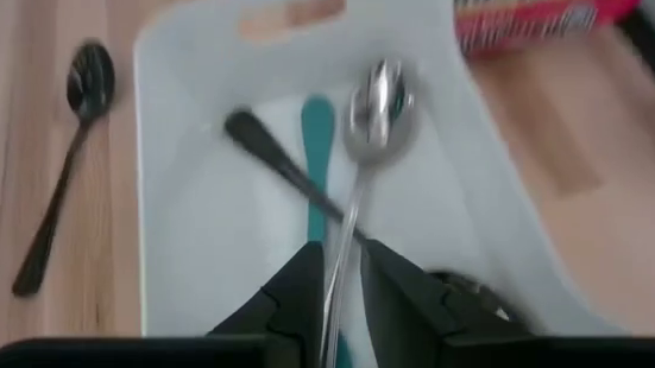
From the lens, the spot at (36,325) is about 8.1in away.
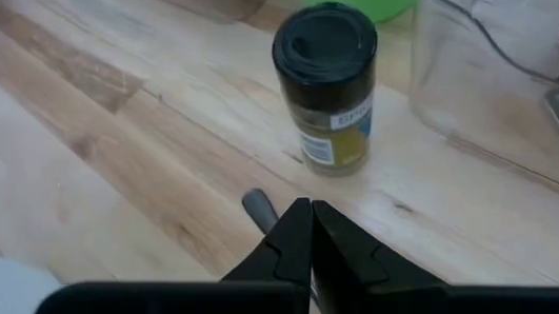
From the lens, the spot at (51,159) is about 11.2in away.
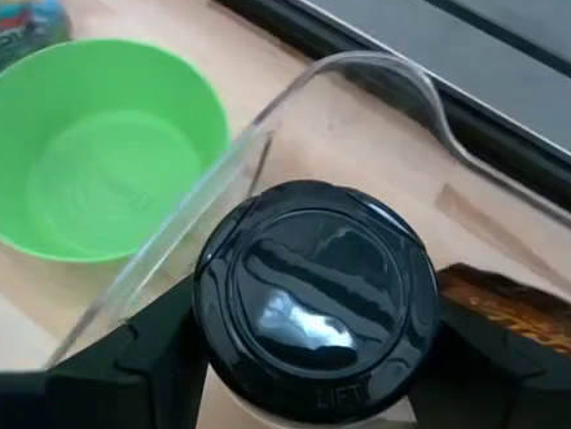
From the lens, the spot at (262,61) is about 11.0in away.
